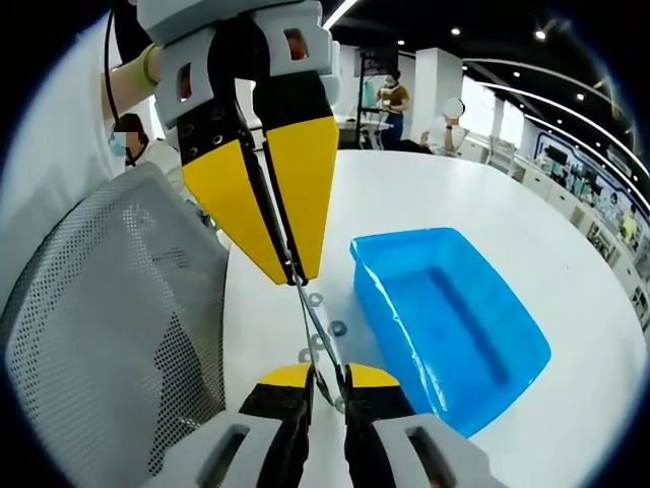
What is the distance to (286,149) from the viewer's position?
5.1 centimetres

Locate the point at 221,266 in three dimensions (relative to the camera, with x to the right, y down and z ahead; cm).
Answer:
(-12.6, 0.8, 23.4)

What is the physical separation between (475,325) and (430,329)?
0.165 ft

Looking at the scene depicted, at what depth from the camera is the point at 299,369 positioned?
9.3 cm

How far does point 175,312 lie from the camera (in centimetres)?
14.8

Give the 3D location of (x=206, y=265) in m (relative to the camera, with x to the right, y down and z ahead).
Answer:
(-0.134, 0.006, 0.211)

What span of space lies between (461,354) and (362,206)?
0.26 metres

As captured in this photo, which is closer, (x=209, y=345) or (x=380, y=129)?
(x=209, y=345)

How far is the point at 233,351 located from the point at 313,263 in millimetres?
140

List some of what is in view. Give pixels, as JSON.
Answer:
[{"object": "tweezers", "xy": [323, 333]}]

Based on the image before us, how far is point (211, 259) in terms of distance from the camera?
22.2 cm

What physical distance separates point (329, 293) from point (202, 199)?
0.16 metres

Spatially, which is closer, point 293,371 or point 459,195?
point 293,371

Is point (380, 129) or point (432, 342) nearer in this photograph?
point (432, 342)

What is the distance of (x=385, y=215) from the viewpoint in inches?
12.67

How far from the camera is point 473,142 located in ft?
7.03

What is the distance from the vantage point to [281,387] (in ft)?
0.24

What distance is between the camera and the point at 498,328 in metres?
0.14
